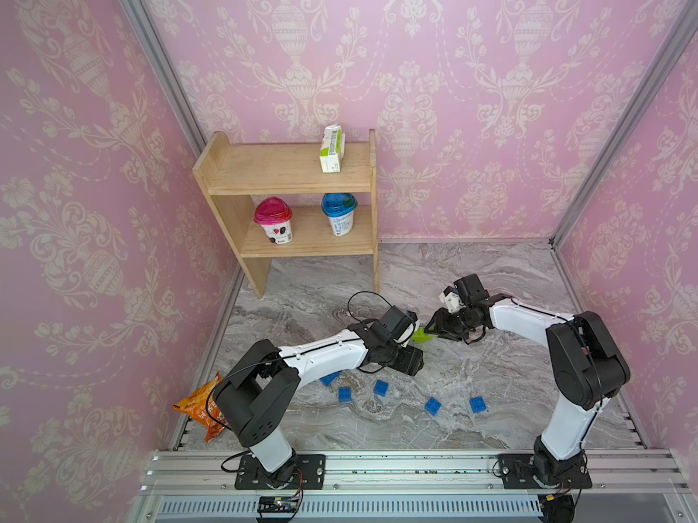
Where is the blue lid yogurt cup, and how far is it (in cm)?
(340, 207), 87.8 cm
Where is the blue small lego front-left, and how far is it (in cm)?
(344, 393), 85.5 cm
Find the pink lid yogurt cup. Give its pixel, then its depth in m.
(274, 213), 0.847 m
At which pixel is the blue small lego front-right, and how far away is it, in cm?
(478, 405), 83.5 cm
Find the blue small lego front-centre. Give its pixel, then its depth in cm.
(432, 405), 83.4 cm
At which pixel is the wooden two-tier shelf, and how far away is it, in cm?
(221, 164), 80.1 cm
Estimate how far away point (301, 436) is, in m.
0.807
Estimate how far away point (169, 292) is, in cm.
83.9
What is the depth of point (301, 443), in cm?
79.9
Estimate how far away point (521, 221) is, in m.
1.196
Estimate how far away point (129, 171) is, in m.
0.708
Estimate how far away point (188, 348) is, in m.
0.924
